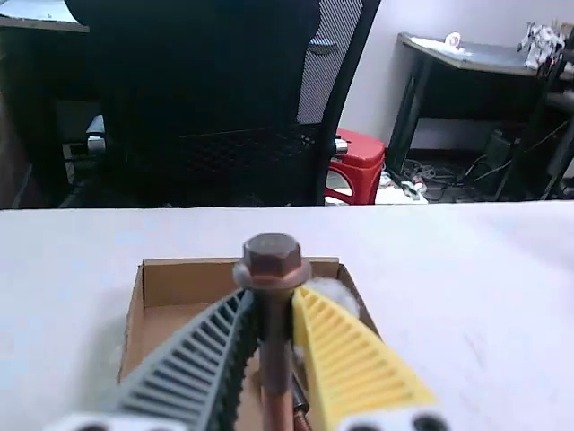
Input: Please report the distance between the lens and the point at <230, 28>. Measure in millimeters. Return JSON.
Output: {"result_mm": 608}
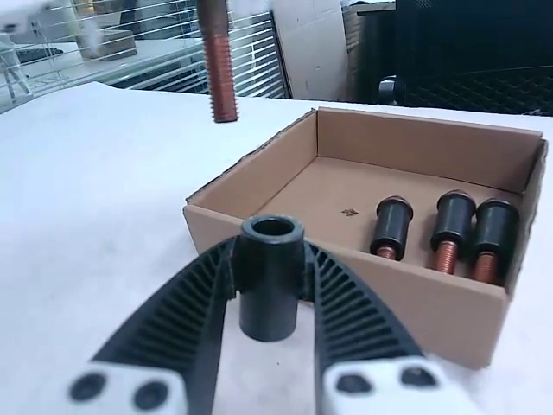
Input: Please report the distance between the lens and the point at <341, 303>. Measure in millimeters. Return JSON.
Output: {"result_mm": 98}
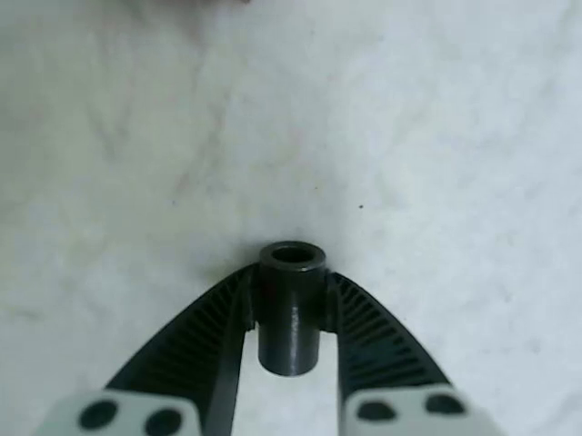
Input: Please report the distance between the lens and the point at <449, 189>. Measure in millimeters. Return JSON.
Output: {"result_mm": 113}
